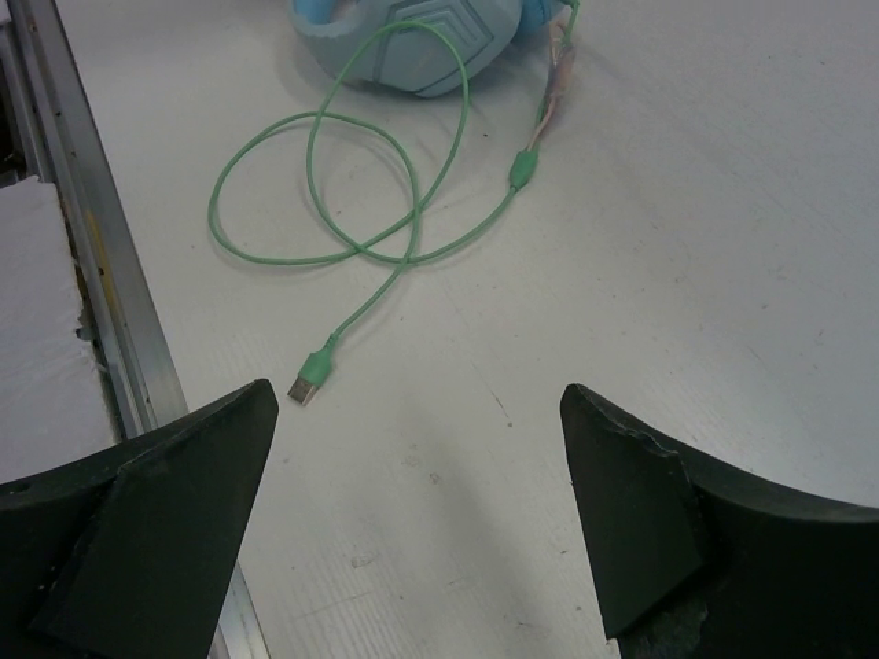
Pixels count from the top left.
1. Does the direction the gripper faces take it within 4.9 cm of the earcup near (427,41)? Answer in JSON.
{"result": true}
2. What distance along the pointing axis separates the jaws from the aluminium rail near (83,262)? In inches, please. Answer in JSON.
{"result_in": 7.6}
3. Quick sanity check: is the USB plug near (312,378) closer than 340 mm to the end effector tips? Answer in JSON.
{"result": true}
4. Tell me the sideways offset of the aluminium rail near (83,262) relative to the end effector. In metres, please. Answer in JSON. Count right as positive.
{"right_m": -0.245}
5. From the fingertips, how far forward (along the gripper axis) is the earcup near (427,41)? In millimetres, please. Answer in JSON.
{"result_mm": 288}
